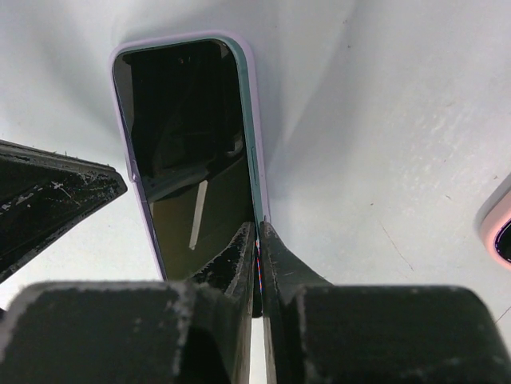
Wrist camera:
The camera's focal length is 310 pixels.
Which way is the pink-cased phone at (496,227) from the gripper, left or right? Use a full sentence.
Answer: Measured against the claw, the pink-cased phone at (496,227) lies right.
